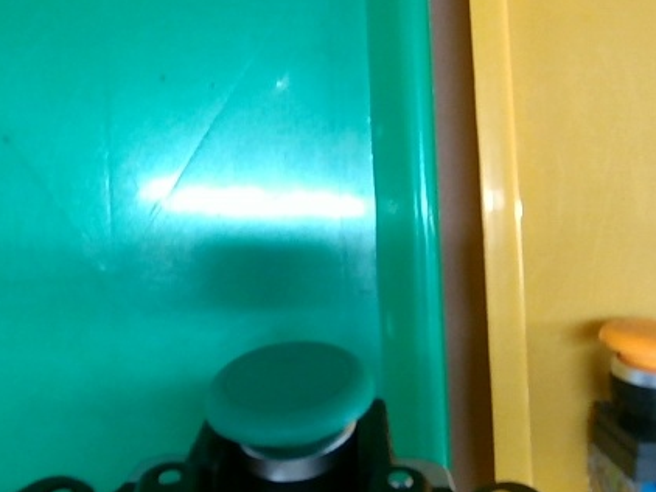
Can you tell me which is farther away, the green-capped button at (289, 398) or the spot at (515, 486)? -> The green-capped button at (289, 398).
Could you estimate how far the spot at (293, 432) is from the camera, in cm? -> Approximately 12.5 cm.
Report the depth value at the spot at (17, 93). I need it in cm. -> Approximately 23.8 cm.
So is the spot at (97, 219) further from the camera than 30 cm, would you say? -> No.
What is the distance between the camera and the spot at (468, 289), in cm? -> Approximately 25.1 cm.
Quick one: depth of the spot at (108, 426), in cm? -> Approximately 24.3 cm.
